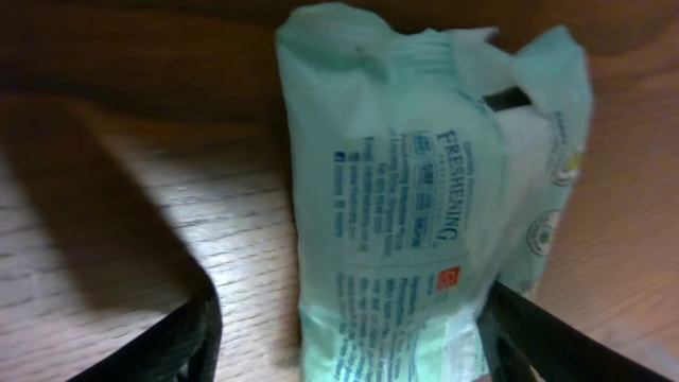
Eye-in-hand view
To point my fingers straight at the teal packet near (x=435, y=174), up or down in my image?
=> up
